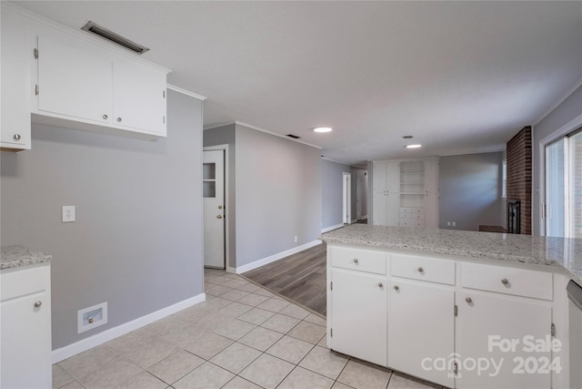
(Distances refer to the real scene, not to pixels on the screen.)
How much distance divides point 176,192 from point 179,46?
1423 mm

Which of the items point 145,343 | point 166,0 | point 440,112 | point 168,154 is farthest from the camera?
point 440,112

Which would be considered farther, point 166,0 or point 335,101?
point 335,101

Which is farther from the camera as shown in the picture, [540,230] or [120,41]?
[540,230]

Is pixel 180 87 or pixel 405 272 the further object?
pixel 180 87

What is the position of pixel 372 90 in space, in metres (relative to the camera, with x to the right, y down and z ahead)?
(0.86, -1.10, 2.76)

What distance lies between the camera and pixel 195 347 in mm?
2156

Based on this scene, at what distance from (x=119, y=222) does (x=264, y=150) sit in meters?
2.68

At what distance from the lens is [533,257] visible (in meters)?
1.40

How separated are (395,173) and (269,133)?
5444 millimetres

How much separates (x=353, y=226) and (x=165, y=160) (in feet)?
6.59

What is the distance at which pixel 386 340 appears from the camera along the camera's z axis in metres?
1.81

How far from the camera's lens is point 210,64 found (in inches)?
87.0

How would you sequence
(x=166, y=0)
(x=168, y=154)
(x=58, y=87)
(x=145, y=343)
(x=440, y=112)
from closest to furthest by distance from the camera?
(x=166, y=0), (x=58, y=87), (x=145, y=343), (x=168, y=154), (x=440, y=112)

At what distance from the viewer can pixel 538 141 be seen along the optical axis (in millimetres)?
3893

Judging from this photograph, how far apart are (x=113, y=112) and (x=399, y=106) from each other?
9.96ft

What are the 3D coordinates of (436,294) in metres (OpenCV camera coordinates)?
(0.92, 0.63, 1.65)

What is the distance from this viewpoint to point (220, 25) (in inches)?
66.3

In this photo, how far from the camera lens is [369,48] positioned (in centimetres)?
195

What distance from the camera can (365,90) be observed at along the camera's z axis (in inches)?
109

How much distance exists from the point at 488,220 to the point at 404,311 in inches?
287

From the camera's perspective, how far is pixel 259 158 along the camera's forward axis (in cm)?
446

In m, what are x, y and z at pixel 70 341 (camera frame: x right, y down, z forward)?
(-1.71, 1.13, 2.02)
